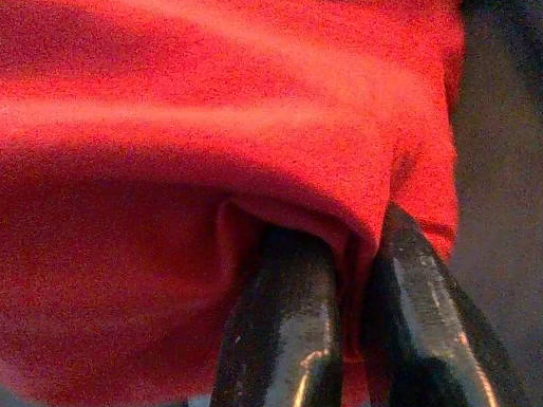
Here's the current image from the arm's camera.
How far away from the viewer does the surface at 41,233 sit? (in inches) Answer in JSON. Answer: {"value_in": 3}
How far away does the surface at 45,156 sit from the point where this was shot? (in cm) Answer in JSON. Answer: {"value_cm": 7}
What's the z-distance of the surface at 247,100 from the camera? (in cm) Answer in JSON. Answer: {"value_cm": 8}
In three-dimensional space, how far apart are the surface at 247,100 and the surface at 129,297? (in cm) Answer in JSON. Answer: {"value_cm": 4}
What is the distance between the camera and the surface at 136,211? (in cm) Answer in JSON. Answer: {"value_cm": 8}
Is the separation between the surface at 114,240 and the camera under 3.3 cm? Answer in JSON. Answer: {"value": false}
